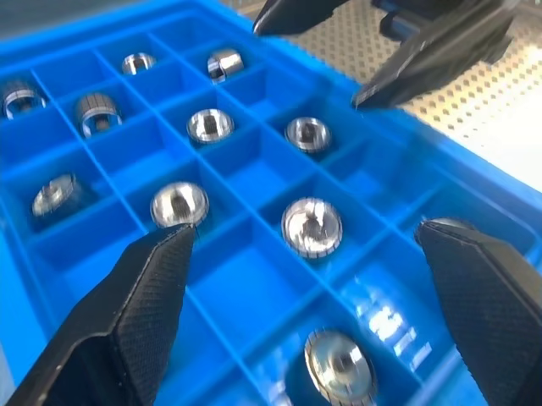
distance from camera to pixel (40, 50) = 10.0 inches
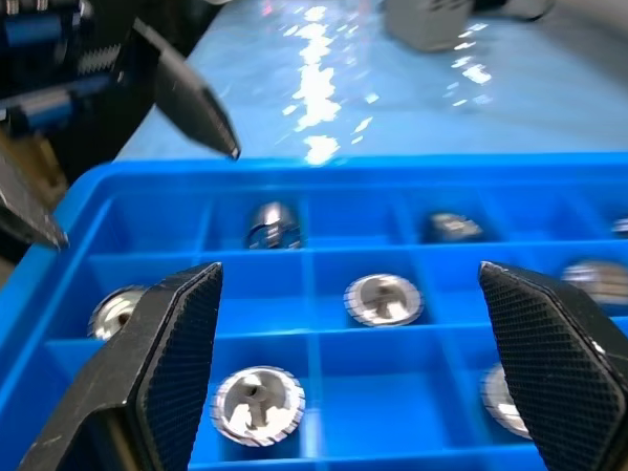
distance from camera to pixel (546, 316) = 3.0 inches
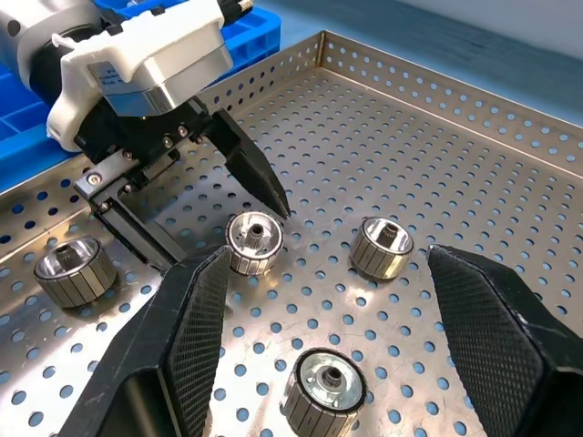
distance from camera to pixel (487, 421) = 2.8 inches
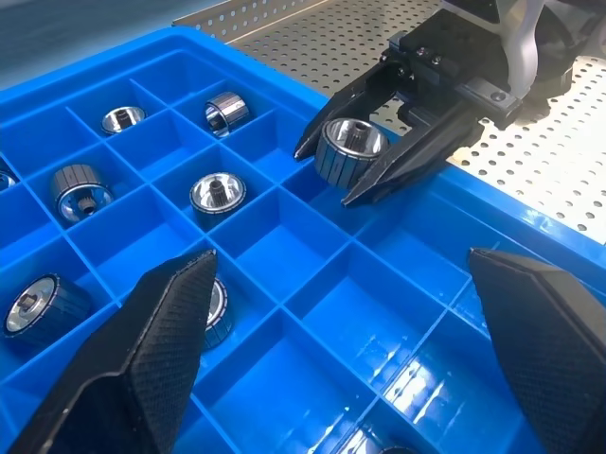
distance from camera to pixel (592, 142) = 12.3 inches
